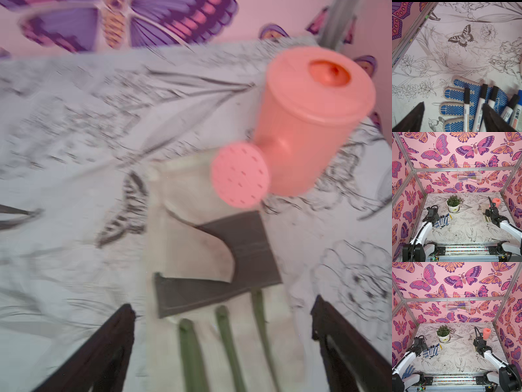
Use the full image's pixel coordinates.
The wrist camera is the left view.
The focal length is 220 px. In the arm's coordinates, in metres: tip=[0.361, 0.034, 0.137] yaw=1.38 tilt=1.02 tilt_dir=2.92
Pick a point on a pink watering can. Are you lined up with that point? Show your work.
Pink watering can: at (307, 117)
Spot straight below the gripper: (216, 325)
Offset right in the picture ≈ 0.068 m
Offset up in the picture ≈ 0.129 m
Picture right, in the arm's axes = (cos(yaw), sin(yaw)) = (cos(1.38), sin(1.38)) = (0.190, 0.982)
Picture up, in the arm's axes = (-sin(yaw), cos(yaw)) = (-0.982, 0.190)
Move = offset right × picture right + offset up × picture up = 0.068 × (0.190, 0.982) + 0.129 × (-0.982, 0.190) = (-0.114, 0.091) m
Goal = tip + move = (0.361, 0.034) + (-0.114, 0.091) = (0.247, 0.125) m
Length of the move = √((-0.114)² + 0.091²) = 0.146 m
Lined up (within 0.02 m)? 0.146 ≥ 0.02, so no
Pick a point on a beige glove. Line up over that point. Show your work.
Beige glove: at (194, 243)
Spot straight below the gripper: (216, 325)
Offset right in the picture ≈ -0.024 m
Offset up in the picture ≈ 0.070 m
Picture right, in the arm's axes = (cos(yaw), sin(yaw)) = (cos(1.38), sin(1.38)) = (0.190, 0.982)
Picture up, in the arm's axes = (-sin(yaw), cos(yaw)) = (-0.982, 0.190)
Move = offset right × picture right + offset up × picture up = -0.024 × (0.190, 0.982) + 0.070 × (-0.982, 0.190) = (-0.073, -0.010) m
Goal = tip + move = (0.361, 0.034) + (-0.073, -0.010) = (0.288, 0.024) m
Length of the move = √((-0.073)² + (-0.010)²) = 0.074 m
Already lined up (within 0.02 m)? 0.074 ≥ 0.02, so no
